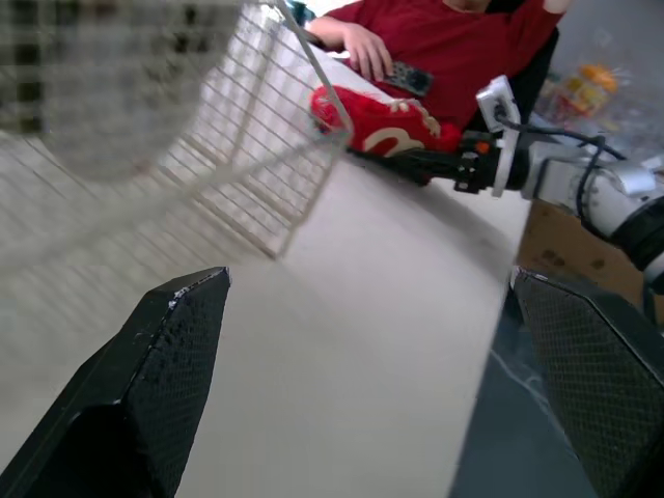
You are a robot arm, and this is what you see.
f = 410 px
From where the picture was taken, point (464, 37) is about 105.7 centimeters away.
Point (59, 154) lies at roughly 20.3 centimeters from the camera.
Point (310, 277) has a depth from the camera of 30.3 centimeters.
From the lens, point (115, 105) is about 19.5 centimeters away.
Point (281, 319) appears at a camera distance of 26.4 centimeters.
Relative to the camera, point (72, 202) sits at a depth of 25.1 centimeters.
